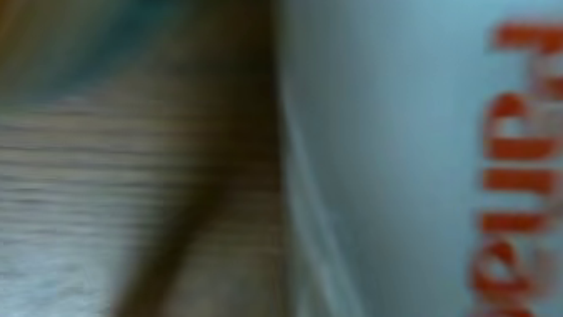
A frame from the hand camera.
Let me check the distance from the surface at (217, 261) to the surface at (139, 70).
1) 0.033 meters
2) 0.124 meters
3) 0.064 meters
1
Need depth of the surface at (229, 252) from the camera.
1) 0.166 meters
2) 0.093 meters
2
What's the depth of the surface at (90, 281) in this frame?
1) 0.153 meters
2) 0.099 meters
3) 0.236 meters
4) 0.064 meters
2
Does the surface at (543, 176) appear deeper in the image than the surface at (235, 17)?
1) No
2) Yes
1
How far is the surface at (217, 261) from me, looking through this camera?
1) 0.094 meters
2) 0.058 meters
1
